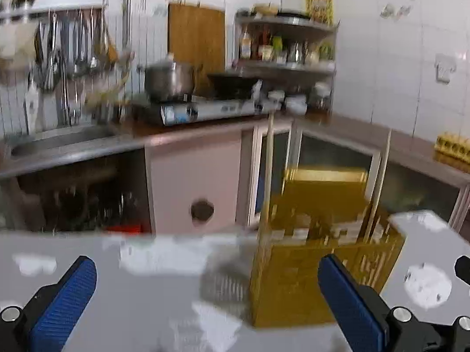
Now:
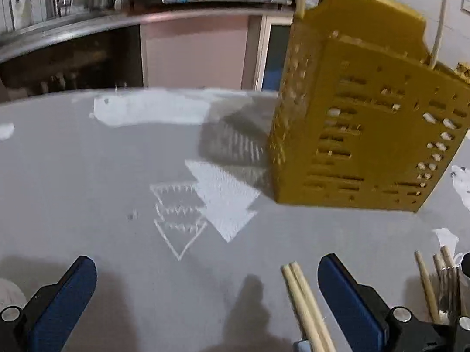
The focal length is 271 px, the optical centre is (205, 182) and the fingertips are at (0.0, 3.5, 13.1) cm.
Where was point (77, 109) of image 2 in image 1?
[107, 255]
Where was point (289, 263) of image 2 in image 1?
out of view
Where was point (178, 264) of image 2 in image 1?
out of view
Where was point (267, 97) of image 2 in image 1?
[250, 243]
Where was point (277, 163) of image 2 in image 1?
[253, 303]
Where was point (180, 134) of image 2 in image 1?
[186, 282]
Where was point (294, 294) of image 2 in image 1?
out of view
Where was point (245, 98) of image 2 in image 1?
[234, 247]
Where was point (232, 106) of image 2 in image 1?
[223, 258]
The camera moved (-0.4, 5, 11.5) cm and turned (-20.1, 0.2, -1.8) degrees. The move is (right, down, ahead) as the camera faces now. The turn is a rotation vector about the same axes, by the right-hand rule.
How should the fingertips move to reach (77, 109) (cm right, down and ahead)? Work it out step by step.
Same point in image 1: (107, 255)
Lens distortion: too large to triangulate
Estimated depth ≈ 27.3 cm
Right of the camera ≈ -14.5 cm
Down from the camera ≈ -8.3 cm
From the fingertips = (right, down, depth) − fingertips = (-14.5, -8.3, 27.3) − (0.0, 3.5, 13.1) = (-14.5, -11.8, 14.2) cm
If I closed now, would that point be between the fingertips? no
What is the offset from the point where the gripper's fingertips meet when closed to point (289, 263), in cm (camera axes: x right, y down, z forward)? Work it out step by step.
Same point in image 1: out of view, so can't triangulate
Estimated depth ≈ 16.1 cm
Right of the camera ≈ 5.4 cm
Down from the camera ≈ 5.1 cm
From the fingertips = (right, down, depth) − fingertips = (5.4, 5.1, 16.1) − (0.0, 3.5, 13.1) = (5.4, 1.6, 3.0) cm
If I closed now, would that point be between the fingertips? no
